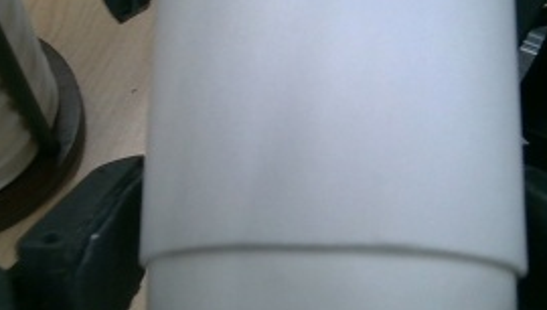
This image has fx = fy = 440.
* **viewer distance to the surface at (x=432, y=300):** 2 in
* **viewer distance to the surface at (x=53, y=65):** 8 in
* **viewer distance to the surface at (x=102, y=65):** 8 in
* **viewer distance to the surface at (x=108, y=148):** 8 in
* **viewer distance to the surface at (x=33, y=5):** 9 in
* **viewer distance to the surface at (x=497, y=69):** 3 in
